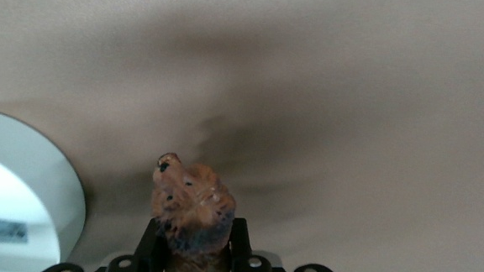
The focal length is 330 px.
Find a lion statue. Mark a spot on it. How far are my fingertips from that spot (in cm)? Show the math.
Where the fingertips would meet: pixel (197, 237), depth ≈ 16.4 cm
Lion statue: pixel (192, 216), depth ≈ 13.5 cm
Ahead = object depth - fingertip depth = 13.5 - 16.4 = -2.9 cm
Right of the fingertips ≈ 0.0 cm
Down from the fingertips ≈ -2.0 cm
Straight-line distance = √(ahead² + right² + down²) = √((-2.9)² + 0.0² + (-2.0)²) = 3.5 cm
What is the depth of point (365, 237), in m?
0.210
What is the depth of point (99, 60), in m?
0.167
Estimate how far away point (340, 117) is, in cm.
18.0
